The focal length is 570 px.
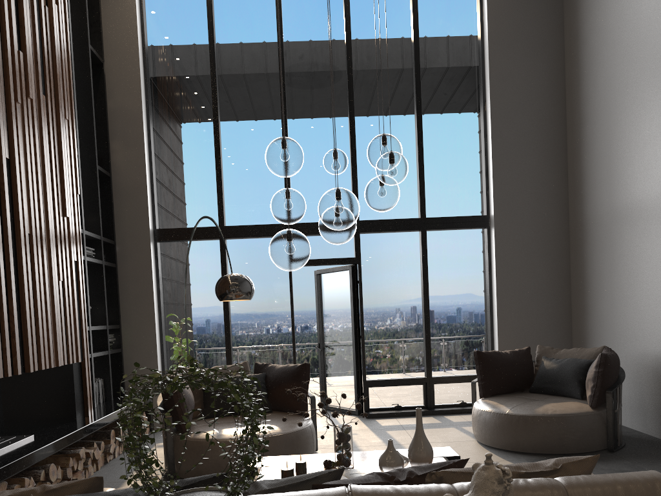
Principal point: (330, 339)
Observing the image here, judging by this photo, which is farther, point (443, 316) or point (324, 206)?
point (443, 316)

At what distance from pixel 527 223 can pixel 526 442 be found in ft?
10.6

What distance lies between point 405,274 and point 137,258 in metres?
3.38

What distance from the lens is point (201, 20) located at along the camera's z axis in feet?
23.4

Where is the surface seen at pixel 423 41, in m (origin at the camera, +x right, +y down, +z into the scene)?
(1.18, -3.81, 7.23)

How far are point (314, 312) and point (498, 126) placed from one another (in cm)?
1784

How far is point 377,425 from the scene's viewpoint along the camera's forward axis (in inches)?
263

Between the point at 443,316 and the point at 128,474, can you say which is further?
the point at 443,316

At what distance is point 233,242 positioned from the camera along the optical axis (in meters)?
7.26

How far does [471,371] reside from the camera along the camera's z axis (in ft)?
24.4

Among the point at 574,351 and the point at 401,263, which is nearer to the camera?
the point at 574,351

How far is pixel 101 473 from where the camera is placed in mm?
5145

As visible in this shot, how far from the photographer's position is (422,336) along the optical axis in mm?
7398

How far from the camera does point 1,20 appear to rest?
13.8 feet

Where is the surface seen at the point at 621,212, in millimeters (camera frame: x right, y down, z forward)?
(3053, -1342, 5932)

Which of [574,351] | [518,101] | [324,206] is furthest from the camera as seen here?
[518,101]

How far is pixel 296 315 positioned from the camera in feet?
81.0

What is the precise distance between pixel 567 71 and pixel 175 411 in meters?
6.18

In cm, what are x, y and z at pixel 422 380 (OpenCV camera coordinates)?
(119, 53, 732)

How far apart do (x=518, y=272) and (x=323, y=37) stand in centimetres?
388

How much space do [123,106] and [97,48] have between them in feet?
2.42

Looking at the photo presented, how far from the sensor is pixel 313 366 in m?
12.0

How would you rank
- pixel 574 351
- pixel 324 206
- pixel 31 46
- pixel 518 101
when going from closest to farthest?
pixel 324 206
pixel 31 46
pixel 574 351
pixel 518 101
